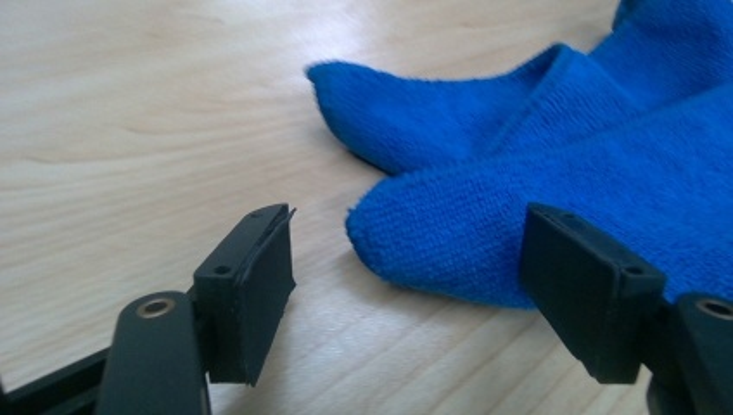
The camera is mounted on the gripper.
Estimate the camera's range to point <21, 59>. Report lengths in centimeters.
Approximately 14.5 cm.
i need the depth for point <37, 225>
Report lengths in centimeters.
Approximately 11.1 cm.
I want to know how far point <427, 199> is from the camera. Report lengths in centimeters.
Approximately 9.5 cm.
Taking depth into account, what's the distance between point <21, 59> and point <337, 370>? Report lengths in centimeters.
Approximately 16.8 cm.
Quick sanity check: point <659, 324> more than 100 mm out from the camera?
No.
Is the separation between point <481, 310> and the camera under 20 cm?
Yes.
